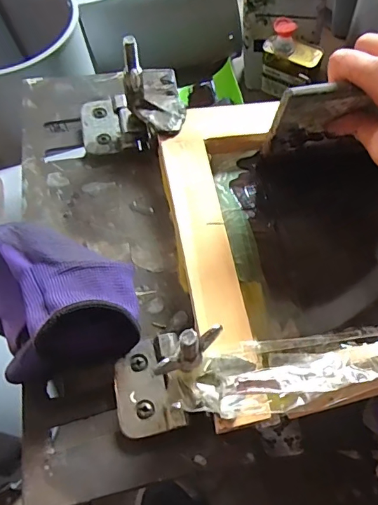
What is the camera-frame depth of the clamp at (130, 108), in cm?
36.4
